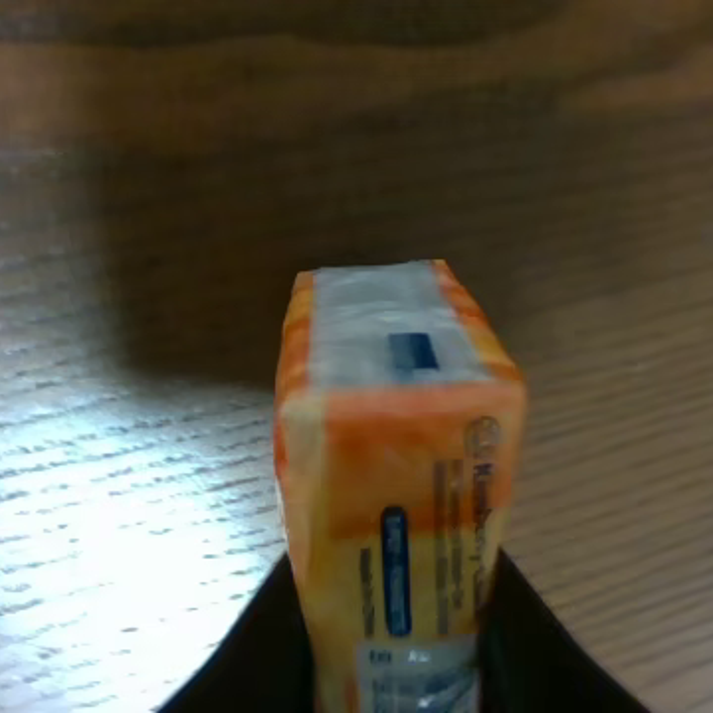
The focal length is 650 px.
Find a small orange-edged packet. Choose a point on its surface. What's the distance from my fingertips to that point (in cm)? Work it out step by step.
Where the fingertips would meet: at (377, 589), depth ≈ 9.5 cm
Small orange-edged packet: at (399, 418), depth ≈ 6.2 cm
Ahead = object depth - fingertip depth = 6.2 - 9.5 = -3.3 cm
Right of the fingertips ≈ 0.2 cm
Down from the fingertips ≈ -2.9 cm
Distance = sqrt(ahead^2 + right^2 + down^2) = sqrt((-3.3)^2 + 0.2^2 + (-2.9)^2) = 4.4 cm
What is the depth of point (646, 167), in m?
0.130
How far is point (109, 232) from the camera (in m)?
0.106
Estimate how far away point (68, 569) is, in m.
0.120
